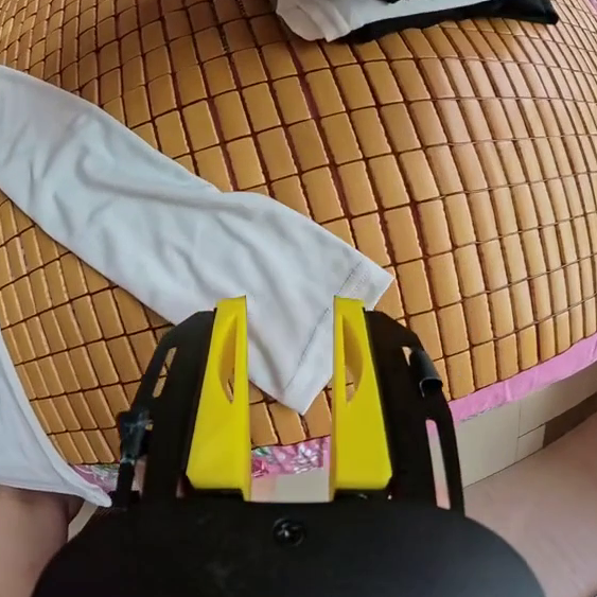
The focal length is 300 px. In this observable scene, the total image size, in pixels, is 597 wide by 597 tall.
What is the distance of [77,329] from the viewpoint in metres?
0.207

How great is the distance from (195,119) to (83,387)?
0.241m

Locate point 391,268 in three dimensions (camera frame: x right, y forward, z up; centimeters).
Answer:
(6.6, 20.4, 2.1)

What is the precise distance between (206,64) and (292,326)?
0.690ft

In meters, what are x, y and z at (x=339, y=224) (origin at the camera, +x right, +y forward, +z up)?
(0.029, 0.199, 0.051)

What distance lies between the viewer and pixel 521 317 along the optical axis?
20.8 cm

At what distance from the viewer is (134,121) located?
18.5 cm

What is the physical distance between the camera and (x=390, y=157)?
0.629 feet

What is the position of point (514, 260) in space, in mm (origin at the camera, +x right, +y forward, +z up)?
(175, 202, 31)

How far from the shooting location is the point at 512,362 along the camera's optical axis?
21.3cm

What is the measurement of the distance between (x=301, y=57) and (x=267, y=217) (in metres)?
0.127

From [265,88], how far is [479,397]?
0.297 meters

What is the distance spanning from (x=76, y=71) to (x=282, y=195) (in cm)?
23.4

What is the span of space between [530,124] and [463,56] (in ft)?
0.268

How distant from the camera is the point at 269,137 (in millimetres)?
190

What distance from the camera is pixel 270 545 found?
41 mm

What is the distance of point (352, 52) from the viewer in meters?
0.178

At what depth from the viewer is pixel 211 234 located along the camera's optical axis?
197mm
